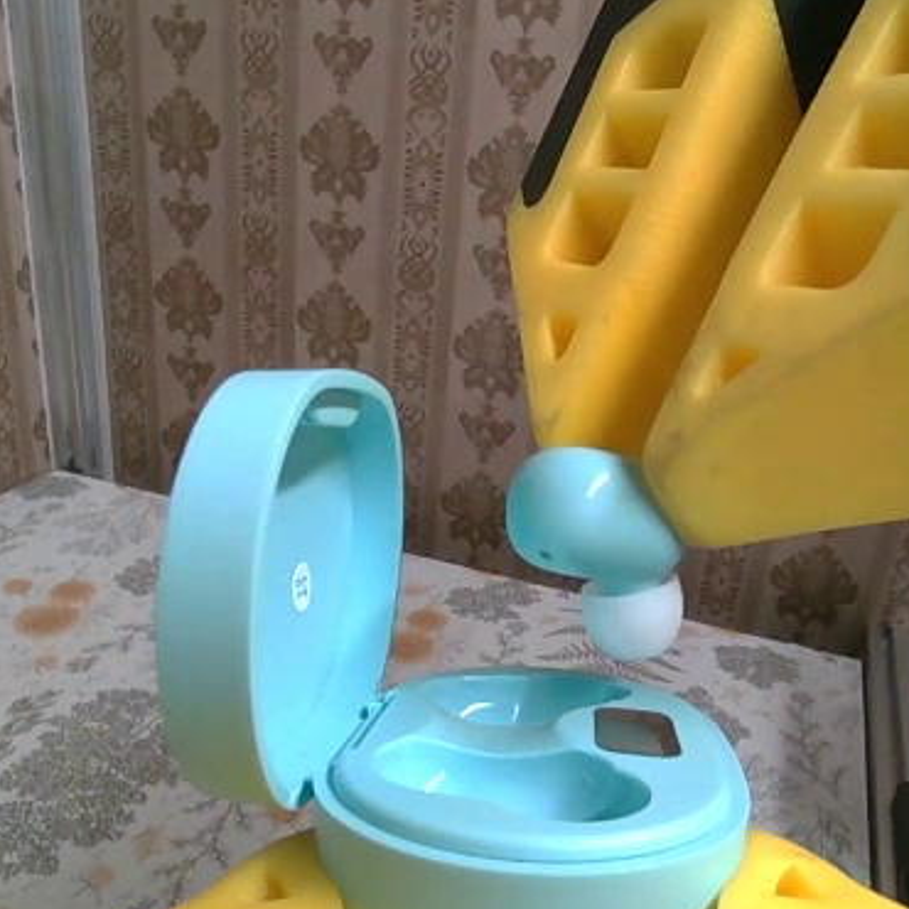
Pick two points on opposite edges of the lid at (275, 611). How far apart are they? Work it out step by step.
True size ≈ 3.5 cm
Opposite edges: (257, 802), (298, 371)
Size in the image = √((298 − 257)² + (802 − 371)²) = 433 px
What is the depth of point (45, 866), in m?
0.445
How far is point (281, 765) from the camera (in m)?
0.083
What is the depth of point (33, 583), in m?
0.679
